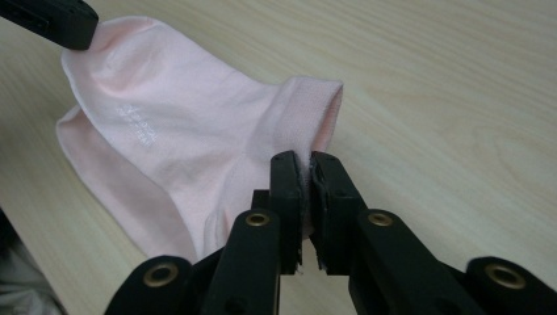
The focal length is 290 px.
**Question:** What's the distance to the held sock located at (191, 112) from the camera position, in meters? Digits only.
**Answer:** 0.15

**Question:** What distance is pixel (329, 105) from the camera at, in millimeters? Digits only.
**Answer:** 102

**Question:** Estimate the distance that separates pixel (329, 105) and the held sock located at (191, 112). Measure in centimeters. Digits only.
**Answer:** 8

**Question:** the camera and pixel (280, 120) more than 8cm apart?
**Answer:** yep

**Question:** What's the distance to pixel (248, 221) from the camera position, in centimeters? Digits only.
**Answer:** 7

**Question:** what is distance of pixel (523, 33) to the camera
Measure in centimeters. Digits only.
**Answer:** 21

